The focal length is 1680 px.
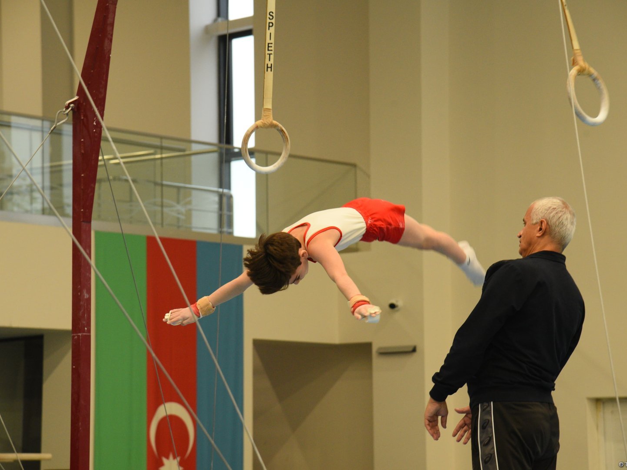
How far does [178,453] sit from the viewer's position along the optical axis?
14766 mm

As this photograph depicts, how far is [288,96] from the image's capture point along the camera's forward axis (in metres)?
19.5

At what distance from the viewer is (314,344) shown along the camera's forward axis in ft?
59.7

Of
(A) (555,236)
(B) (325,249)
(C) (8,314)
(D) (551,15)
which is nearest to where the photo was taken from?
(A) (555,236)

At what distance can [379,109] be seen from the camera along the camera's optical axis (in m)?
17.8

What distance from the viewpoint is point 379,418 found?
1729 cm

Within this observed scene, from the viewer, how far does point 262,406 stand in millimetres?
19489

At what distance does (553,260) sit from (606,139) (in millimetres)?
10159

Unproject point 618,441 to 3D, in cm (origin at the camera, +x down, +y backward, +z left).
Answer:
(185, -1501, -273)

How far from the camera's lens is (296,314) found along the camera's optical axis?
17.2 m

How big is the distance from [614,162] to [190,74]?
296 inches

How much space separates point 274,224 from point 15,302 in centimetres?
345

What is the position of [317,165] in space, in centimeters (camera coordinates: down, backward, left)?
(-70, -1706, -4)

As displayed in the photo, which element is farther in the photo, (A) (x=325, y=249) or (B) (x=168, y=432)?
(B) (x=168, y=432)

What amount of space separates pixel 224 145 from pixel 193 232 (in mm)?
879

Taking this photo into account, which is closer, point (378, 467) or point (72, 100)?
point (72, 100)

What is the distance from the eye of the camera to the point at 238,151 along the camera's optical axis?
15.5 meters

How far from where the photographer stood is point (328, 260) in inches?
273

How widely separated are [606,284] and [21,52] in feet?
21.8

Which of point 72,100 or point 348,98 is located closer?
point 72,100

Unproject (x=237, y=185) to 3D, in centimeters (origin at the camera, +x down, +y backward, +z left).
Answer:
(-45, -1536, 70)

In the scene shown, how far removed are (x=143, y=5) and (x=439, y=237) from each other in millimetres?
11898

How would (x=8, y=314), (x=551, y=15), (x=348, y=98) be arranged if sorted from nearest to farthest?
(x=8, y=314) < (x=551, y=15) < (x=348, y=98)
